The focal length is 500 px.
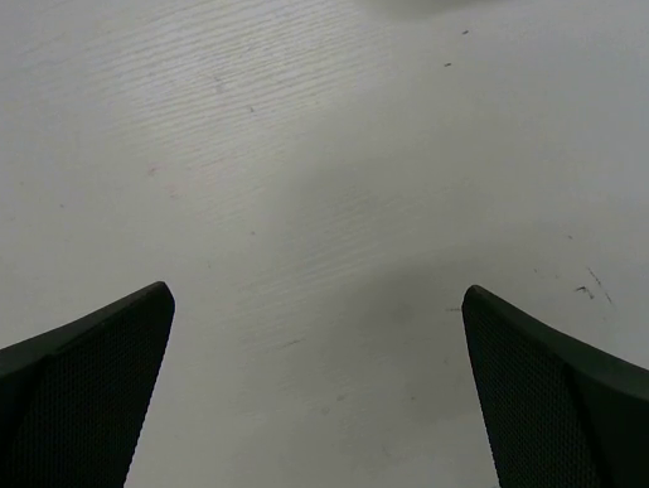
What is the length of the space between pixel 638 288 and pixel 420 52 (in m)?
0.217

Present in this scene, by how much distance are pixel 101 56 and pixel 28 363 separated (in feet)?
0.907

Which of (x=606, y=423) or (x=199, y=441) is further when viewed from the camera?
(x=199, y=441)

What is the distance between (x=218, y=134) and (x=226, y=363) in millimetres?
157

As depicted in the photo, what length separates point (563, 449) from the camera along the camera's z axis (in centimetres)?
8.4

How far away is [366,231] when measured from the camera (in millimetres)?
326

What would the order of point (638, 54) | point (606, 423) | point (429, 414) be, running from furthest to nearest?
point (429, 414)
point (638, 54)
point (606, 423)

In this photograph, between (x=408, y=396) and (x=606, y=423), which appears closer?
(x=606, y=423)

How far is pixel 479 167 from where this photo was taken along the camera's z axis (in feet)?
1.038

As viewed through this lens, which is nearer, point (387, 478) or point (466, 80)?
point (466, 80)

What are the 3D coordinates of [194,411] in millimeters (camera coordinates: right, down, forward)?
(-92, 119, 354)

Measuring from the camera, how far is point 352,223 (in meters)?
0.326

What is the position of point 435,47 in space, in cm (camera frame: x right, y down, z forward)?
(6.9, -12.2, 30.3)

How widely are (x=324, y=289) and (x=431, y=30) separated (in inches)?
7.03

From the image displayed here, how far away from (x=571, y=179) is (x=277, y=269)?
7.95 inches

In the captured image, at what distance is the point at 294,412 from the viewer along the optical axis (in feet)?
1.157

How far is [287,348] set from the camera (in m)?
0.343

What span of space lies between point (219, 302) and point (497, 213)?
19.5cm

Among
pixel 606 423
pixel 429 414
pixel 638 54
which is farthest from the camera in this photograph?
pixel 429 414

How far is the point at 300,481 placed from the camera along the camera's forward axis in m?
0.363

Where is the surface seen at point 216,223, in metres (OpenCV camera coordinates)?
(-0.071, -0.013, 0.328)

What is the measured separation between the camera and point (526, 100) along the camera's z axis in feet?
1.009

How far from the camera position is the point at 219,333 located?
0.342m
